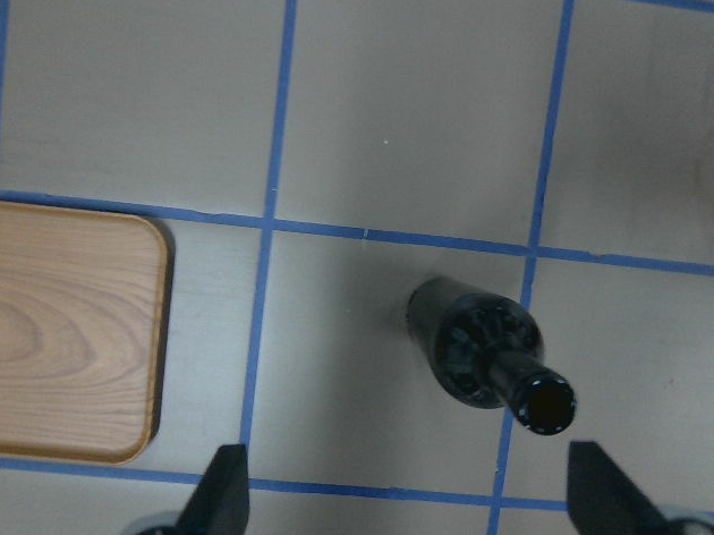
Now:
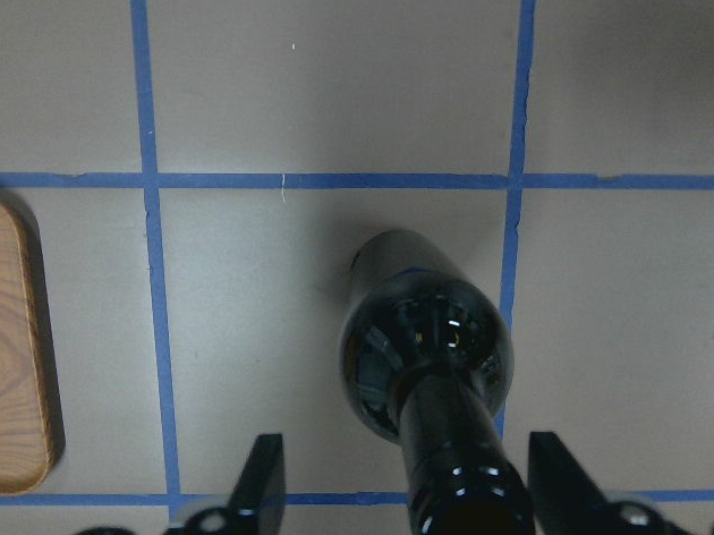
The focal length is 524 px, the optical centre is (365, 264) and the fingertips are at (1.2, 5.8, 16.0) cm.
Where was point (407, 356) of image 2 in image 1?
[481, 342]
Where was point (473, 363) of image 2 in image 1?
[527, 347]
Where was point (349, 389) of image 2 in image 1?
[439, 367]
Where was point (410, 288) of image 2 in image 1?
[477, 303]
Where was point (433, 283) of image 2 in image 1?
[493, 300]
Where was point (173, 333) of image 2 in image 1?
[264, 341]
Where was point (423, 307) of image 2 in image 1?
[488, 314]
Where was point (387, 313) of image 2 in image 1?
[464, 318]
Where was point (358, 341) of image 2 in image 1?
[445, 337]
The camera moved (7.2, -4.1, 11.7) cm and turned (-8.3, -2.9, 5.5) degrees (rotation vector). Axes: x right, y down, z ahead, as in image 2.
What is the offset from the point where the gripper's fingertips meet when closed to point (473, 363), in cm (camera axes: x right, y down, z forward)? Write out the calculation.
In image 1: (527, 347)
Lens distortion: small
Corrected for the turn = (527, 347) rotated by (8.3, 2.9, -5.5) degrees = (558, 254)
Disparity in y = 254 - 363 = -109 px
Pixels from centre = 254 - 264 = -10 px
Depth = (focal length * move down - pixels from centre * move ahead) / disparity = (524 * (-4.1) - (-10) * 11.7) / (-109) = (-2148.4 - (-117)) / (-109) = -2031.4 / (-109) = 18.6 cm
Right of the camera = (x - centre x) * depth / focal length = (473 - 365) * 18.6 / 524 = 3.8 cm
Down from the camera = (y - centre y) * depth / focal length = (363 - 264) * 18.6 / 524 = 3.5 cm
Offset = (right, down, depth) - fingertips = (3.8, 3.5, 18.6) - (1.2, 5.8, 16.0) = (2.6, -2.3, 2.6) cm
Between the fingers? no
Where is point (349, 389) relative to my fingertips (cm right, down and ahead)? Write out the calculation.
In image 1: (439, 367)
Lens distortion: small
Corrected for the turn = (439, 367) rotated by (8.3, 2.9, -5.5) degrees = (471, 282)
Disparity in x = 471 - 349 = 122 px
Pixels from centre = 471 - 365 = 106 px
Depth = (focal length * move right - pixels from centre * move ahead) / disparity = (524 * 7.2 - 106 * 11.7) / 122 = (3772.8 - 1240.2) / 122 = 2532.6 / 122 = 20.8 cm
Right of the camera = (x - centre x) * depth / focal length = (349 - 365) * 20.8 / 524 = -0.6 cm
Down from the camera = (y - centre y) * depth / focal length = (389 - 264) * 20.8 / 524 = 5.0 cm
Offset = (right, down, depth) - fingertips = (-0.6, 5.0, 20.8) - (1.2, 5.8, 16.0) = (-1.8, -0.8, 4.8) cm
Between the fingers? no
